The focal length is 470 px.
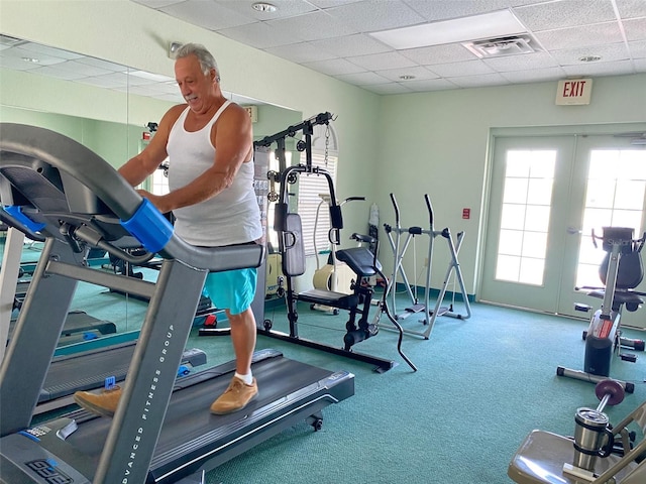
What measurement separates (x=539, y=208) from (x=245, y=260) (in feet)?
16.1

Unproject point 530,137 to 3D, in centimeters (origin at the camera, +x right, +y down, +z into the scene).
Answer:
(243, -122, 554)

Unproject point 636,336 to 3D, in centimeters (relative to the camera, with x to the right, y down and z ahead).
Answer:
(317, 95, 478)

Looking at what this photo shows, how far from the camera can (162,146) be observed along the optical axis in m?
2.06

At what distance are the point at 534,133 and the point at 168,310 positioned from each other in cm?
529

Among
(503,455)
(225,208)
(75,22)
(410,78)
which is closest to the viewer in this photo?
(225,208)

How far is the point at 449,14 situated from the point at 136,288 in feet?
10.3

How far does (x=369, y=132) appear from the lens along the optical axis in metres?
6.33

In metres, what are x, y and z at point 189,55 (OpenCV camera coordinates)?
(-0.52, -0.73, 1.85)

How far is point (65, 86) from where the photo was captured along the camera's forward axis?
3.31 metres

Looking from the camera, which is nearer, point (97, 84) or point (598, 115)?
point (97, 84)

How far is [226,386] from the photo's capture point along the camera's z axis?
2.59 m

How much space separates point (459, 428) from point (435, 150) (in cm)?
408

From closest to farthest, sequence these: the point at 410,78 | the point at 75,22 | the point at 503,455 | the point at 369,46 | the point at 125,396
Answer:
the point at 125,396, the point at 503,455, the point at 75,22, the point at 369,46, the point at 410,78

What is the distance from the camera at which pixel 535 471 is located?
175cm

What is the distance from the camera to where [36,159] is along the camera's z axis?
3.63 ft

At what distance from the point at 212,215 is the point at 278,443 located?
4.08 feet

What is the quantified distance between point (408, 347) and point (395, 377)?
0.74 meters

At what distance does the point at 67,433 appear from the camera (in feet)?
6.40

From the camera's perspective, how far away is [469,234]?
5871mm

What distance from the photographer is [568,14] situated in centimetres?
334

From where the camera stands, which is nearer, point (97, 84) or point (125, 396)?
point (125, 396)

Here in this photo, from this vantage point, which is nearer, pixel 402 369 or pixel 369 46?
pixel 402 369
